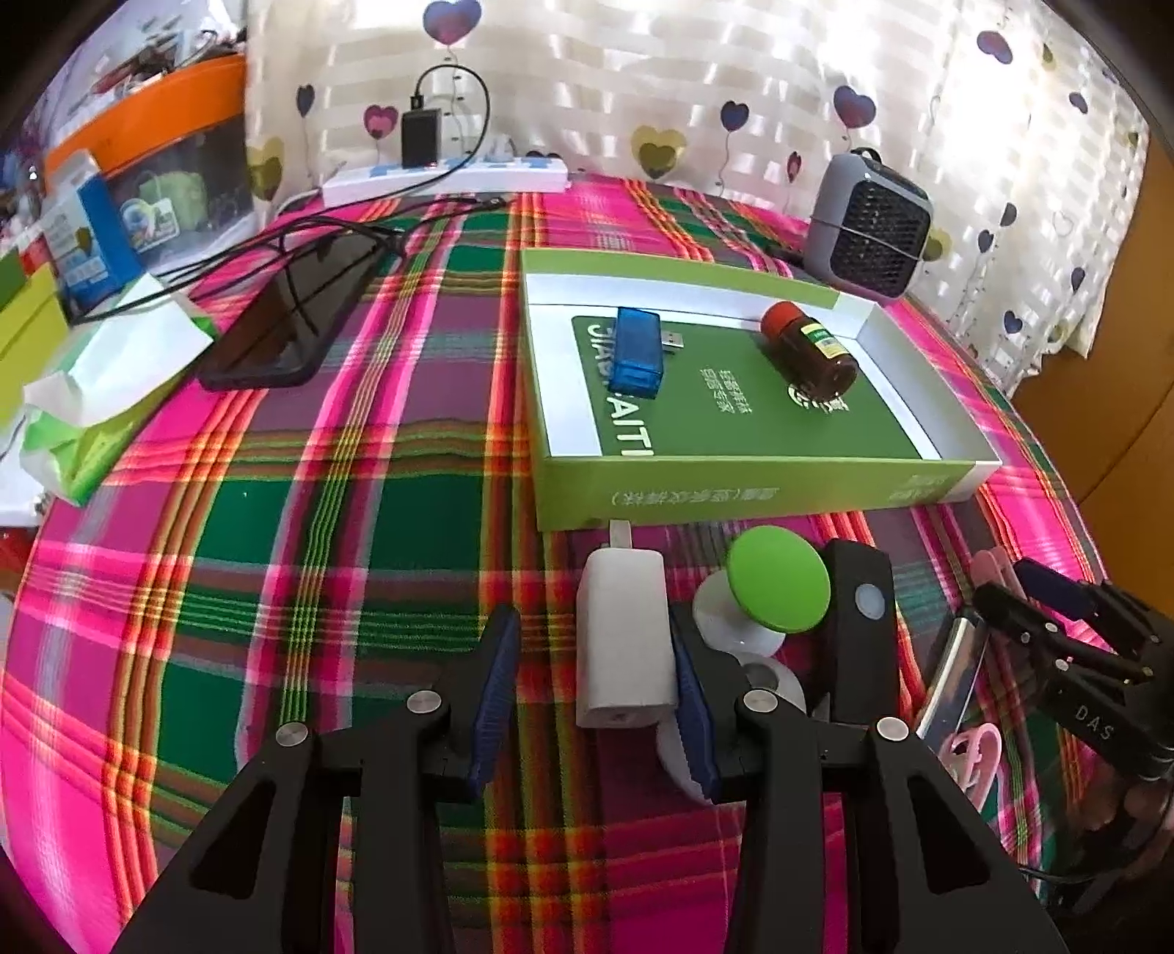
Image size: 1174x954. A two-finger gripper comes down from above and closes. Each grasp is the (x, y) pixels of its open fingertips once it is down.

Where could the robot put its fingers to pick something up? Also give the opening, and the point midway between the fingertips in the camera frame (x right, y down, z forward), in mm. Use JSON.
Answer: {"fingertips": [[586, 345], [681, 393]], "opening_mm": 51, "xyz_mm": [21, -60, 200]}

